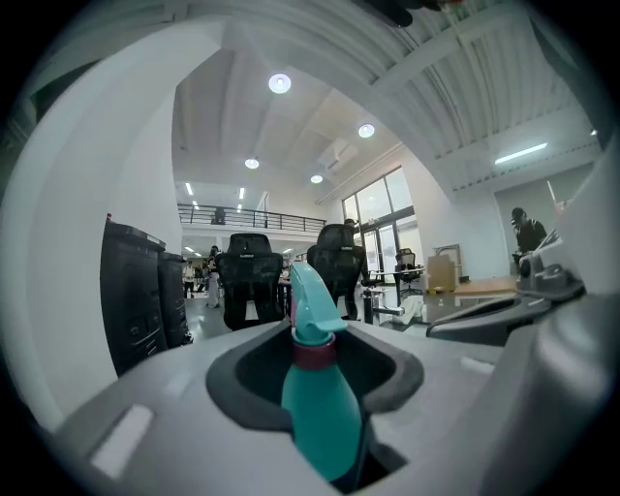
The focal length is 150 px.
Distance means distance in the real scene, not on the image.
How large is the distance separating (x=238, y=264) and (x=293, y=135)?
5534 mm

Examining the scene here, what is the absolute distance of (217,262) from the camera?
3.236 ft

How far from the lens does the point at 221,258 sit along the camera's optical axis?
98.8 centimetres

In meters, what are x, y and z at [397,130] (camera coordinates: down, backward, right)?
(-1.437, -1.326, 1.047)

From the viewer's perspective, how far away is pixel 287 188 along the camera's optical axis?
692.1 cm

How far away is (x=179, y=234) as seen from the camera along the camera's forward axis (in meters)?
2.923

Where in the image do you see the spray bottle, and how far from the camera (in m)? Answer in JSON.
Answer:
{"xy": [315, 382], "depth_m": 0.082}

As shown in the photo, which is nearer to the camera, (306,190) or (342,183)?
(342,183)

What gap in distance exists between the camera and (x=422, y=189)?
3.848 m

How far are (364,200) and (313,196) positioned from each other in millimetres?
2809

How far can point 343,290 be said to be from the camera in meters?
1.108

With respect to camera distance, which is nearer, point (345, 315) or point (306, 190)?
point (345, 315)

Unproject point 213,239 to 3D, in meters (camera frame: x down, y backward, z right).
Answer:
(-0.373, -5.305, -3.950)

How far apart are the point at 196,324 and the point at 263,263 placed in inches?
82.07

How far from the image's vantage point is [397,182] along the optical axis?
481.2 cm

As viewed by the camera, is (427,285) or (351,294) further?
(427,285)

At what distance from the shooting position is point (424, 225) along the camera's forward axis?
390.3 cm

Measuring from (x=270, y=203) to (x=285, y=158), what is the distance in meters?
2.205
